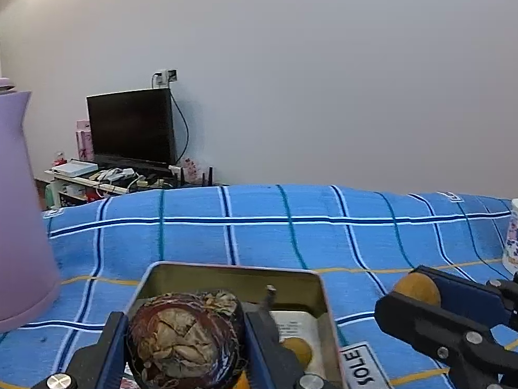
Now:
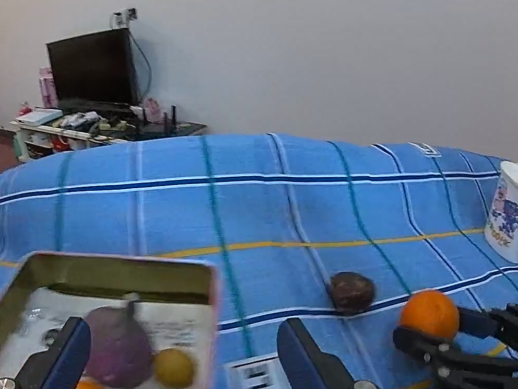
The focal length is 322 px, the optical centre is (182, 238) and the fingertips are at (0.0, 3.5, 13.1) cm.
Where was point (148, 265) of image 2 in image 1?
[264, 275]
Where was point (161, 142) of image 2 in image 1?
[243, 188]
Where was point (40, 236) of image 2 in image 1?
[142, 258]
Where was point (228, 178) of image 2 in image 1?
[303, 219]
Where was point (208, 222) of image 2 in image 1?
[290, 253]
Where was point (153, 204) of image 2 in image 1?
[244, 236]
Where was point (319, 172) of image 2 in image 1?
[372, 215]
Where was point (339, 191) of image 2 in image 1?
[387, 230]
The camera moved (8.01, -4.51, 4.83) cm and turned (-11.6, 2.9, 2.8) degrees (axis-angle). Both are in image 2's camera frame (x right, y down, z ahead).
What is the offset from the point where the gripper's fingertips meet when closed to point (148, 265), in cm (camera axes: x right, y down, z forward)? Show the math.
In image 1: (264, 275)
Lens distortion: small
Corrected for the turn = (264, 275) rotated by (11.6, -2.9, -2.8) degrees = (247, 206)
Parallax in x = 247 - 148 = 99 px
Pixels from centre = 247 - 182 = 65 px
Depth = (focal length · move right - pixels from centre · move ahead) / parallax = (322 · 8.01 - 65 · 4.83) / 99 = (2579.22 - 313.95) / 99 = 2265.27 / 99 = 22.9 cm
Right of the camera = (x - centre x) · depth / focal length = (148 - 182) · 22.9 / 322 = -2.4 cm
Down from the camera = (y - centre y) · depth / focal length = (265 - 238) · 22.9 / 322 = 1.9 cm
From the fingertips = (right, down, depth) - fingertips = (-2.4, 1.9, 22.9) - (0.0, 3.5, 13.1) = (-2.4, -1.6, 9.8) cm
Between the fingers? no
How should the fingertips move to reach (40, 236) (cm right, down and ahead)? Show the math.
In image 1: (142, 258)
Lens distortion: too large to triangulate
Estimated depth ≈ 30.4 cm
Right of the camera ≈ -14.3 cm
Down from the camera ≈ -0.1 cm
From the fingertips = (right, down, depth) - fingertips = (-14.3, -0.1, 30.4) - (0.0, 3.5, 13.1) = (-14.3, -3.6, 17.3) cm
Between the fingers? no
